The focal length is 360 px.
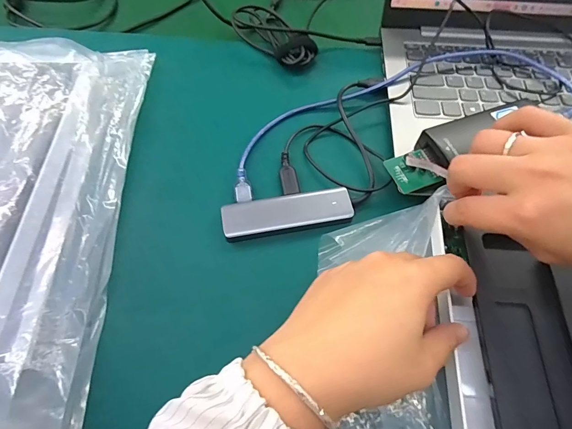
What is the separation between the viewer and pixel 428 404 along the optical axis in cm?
23.6

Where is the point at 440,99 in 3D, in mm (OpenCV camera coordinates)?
(145, -108, 343)

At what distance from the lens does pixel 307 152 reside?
0.32 metres

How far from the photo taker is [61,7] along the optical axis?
1.466 ft

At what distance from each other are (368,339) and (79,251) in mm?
213

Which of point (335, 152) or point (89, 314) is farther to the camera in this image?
point (335, 152)

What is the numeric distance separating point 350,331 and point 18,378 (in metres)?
0.20

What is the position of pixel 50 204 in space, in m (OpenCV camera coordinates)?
(-0.172, -0.007, 0.265)

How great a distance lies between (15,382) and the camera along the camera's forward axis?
0.704ft

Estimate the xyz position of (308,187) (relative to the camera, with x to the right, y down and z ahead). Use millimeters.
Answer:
(19, -23, 313)

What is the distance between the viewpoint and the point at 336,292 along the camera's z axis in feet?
0.67

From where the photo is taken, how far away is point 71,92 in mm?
300

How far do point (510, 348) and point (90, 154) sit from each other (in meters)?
0.34

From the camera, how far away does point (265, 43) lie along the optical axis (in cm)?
39.5

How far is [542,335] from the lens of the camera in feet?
0.79

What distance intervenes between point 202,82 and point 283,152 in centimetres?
12.2

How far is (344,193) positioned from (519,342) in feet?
0.51

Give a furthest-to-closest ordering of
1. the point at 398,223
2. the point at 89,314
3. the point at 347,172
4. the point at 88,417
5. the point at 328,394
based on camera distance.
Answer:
the point at 347,172, the point at 398,223, the point at 89,314, the point at 88,417, the point at 328,394

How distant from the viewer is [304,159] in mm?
321

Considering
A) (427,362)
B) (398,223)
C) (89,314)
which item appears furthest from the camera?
(398,223)

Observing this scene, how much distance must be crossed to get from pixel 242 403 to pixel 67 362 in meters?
0.14

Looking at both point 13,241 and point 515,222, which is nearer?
point 515,222
